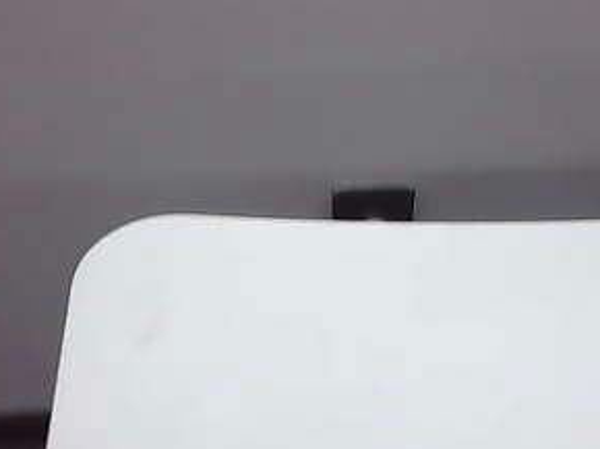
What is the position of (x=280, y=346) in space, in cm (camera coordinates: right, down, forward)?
(-0.9, 5.9, 46.1)

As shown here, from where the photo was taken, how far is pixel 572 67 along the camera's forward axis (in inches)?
33.55

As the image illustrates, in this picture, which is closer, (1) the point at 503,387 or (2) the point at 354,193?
(1) the point at 503,387

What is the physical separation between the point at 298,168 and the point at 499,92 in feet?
0.686

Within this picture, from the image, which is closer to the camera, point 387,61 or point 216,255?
point 216,255

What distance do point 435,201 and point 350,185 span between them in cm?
9.3

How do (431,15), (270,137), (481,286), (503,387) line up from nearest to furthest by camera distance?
(503,387) → (481,286) → (431,15) → (270,137)

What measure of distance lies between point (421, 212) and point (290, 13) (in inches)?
10.71

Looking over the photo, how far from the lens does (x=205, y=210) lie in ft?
3.136

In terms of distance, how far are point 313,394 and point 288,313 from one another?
0.167 feet

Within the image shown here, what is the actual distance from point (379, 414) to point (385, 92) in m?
0.484

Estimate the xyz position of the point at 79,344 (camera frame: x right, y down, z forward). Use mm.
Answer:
(-104, 57, 463)

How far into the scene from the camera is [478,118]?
889 mm

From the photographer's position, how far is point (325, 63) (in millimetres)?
840

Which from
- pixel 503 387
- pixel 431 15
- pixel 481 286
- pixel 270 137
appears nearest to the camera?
pixel 503 387

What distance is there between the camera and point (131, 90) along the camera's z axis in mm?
852

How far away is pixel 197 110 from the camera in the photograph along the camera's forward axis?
0.872m

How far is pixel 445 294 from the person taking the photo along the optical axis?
19.07 inches

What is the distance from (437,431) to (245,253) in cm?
14.7

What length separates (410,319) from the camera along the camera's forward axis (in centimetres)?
47.2

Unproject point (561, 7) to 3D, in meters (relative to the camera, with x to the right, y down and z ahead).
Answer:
(0.230, -0.192, 0.807)

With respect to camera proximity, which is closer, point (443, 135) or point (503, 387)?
point (503, 387)

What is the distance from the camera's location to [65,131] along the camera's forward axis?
0.882 meters
